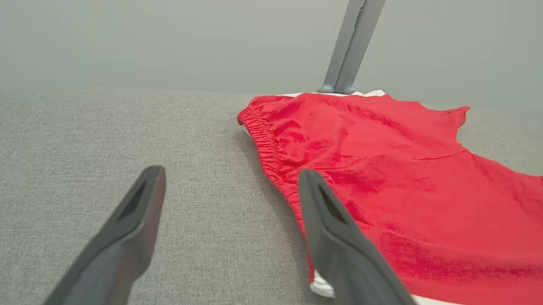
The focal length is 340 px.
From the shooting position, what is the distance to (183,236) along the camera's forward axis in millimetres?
227

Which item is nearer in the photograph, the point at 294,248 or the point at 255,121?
the point at 294,248

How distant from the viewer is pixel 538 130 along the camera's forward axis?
1.595ft

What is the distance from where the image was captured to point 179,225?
0.764 ft

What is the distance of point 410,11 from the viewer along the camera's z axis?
27.83 inches

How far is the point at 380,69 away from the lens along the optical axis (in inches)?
30.54

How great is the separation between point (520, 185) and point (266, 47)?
48.9cm

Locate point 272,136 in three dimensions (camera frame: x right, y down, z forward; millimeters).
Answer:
(1, -14, 299)

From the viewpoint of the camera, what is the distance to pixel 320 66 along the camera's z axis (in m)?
0.74

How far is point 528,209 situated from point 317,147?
188 millimetres

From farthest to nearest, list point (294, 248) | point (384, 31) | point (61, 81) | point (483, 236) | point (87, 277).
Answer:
point (384, 31) > point (61, 81) > point (483, 236) > point (294, 248) > point (87, 277)

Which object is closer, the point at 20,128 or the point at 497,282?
the point at 497,282

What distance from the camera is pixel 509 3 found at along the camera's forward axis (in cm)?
73.4

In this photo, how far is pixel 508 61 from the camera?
2.707 feet

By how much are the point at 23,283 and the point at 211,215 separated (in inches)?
5.09

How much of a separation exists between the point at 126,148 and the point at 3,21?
486 mm

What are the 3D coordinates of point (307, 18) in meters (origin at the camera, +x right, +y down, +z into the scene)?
(0.067, -0.259, 0.667)

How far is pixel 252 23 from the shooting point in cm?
64.7

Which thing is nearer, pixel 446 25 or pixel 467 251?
pixel 467 251

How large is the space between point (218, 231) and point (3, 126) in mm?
241

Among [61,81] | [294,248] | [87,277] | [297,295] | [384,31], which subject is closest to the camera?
[87,277]

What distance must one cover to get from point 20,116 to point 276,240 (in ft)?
0.94

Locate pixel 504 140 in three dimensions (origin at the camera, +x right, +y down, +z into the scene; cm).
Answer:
(27.6, -1.4, 43.4)
